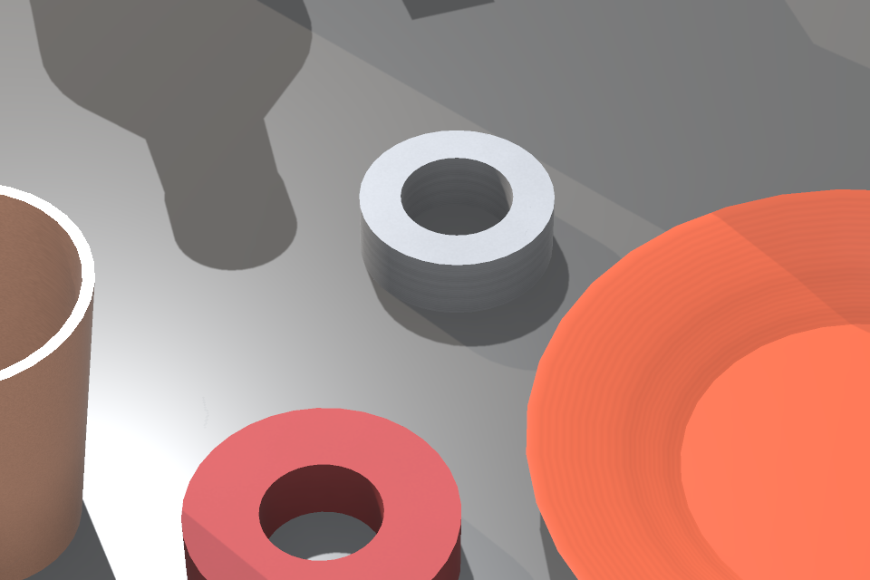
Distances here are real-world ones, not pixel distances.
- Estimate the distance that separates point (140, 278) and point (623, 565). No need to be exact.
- about 0.18 meters
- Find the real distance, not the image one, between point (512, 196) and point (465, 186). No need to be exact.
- about 0.02 meters
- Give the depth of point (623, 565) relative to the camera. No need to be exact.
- about 0.71 meters
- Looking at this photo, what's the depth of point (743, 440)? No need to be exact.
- about 0.75 meters
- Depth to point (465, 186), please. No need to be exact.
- about 0.82 meters
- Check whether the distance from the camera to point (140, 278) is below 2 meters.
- yes
